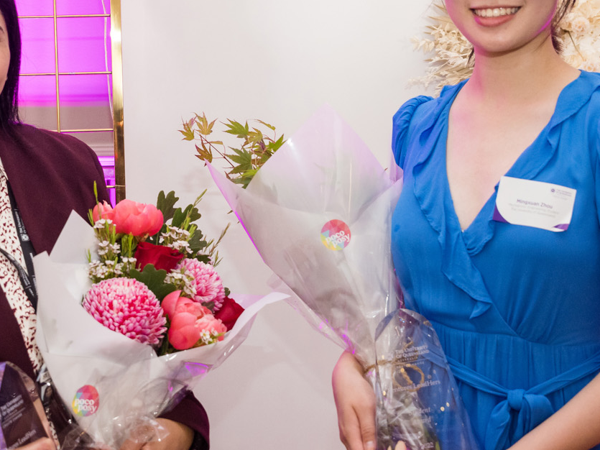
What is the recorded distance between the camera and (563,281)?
1453 millimetres

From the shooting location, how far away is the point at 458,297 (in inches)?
59.2

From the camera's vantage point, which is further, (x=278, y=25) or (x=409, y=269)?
(x=278, y=25)

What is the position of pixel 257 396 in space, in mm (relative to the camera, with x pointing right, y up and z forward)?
(-121, -465, 2479)

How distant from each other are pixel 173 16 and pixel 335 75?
467mm

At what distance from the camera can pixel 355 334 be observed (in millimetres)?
1479

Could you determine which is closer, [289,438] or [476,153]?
[476,153]

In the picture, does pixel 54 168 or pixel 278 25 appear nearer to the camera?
pixel 54 168

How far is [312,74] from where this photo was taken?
2.40 meters

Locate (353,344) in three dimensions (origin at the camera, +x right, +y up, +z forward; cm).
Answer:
(8, -19, 149)

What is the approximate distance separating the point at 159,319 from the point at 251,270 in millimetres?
1184

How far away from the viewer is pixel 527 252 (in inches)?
56.5

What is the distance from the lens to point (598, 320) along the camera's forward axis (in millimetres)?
1521

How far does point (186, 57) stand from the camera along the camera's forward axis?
2362 mm

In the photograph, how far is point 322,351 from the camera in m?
2.49

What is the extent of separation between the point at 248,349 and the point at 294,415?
0.76 ft

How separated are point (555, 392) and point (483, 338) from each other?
135mm

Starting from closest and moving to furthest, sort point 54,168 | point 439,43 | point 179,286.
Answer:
1. point 179,286
2. point 54,168
3. point 439,43

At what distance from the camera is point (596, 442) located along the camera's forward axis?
1.45 m

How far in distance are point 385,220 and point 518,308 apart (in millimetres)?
249

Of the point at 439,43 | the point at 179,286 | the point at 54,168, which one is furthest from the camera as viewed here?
the point at 439,43

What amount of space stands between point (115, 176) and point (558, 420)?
1.32m

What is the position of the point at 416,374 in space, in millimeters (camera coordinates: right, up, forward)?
(178, -232, 1445)
